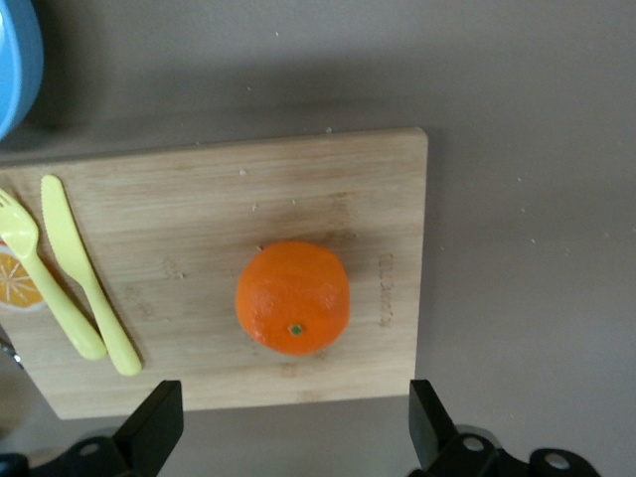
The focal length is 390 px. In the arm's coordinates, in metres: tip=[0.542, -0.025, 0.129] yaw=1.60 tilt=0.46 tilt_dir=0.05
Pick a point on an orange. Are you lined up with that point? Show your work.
Orange: pixel (293, 296)
Going straight down, the gripper lands at: (301, 288)
Offset right in the picture: about -0.004 m
Offset up in the picture: about -0.004 m
Picture right, in the arm's axes = (cos(yaw), sin(yaw)) = (cos(1.60), sin(1.60)) = (-0.029, 1.000)
Picture up, in the arm's axes = (-sin(yaw), cos(yaw)) = (-1.000, -0.029)
Move = offset right * picture right + offset up * picture up = -0.004 * (-0.029, 1.000) + (-0.004) * (-1.000, -0.029) = (0.004, -0.004) m
New position = tip + move = (0.542, -0.025) + (0.004, -0.004) = (0.546, -0.029) m
Length of the move = sqrt(0.004^2 + (-0.004)^2) = 0.006 m
Lined up (within 0.02 m)? 0.006 < 0.02, so yes
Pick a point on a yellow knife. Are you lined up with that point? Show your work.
Yellow knife: pixel (87, 278)
Going straight down, the gripper lands at: (301, 288)
Offset right in the picture: about -0.154 m
Offset up in the picture: about -0.023 m (as if seen from straight overhead; perspective puts the point's pixel above the landing spot)
Picture right, in the arm's axes = (cos(yaw), sin(yaw)) = (cos(1.60), sin(1.60)) = (-0.029, 1.000)
Picture up, in the arm's axes = (-sin(yaw), cos(yaw)) = (-1.000, -0.029)
Move = offset right * picture right + offset up * picture up = -0.154 * (-0.029, 1.000) + (-0.023) * (-1.000, -0.029) = (0.027, -0.153) m
New position = tip + move = (0.542, -0.025) + (0.027, -0.153) = (0.569, -0.178) m
Length of the move = sqrt(0.027^2 + (-0.153)^2) = 0.155 m
Lined up (within 0.02 m)? 0.155 >= 0.02, so no
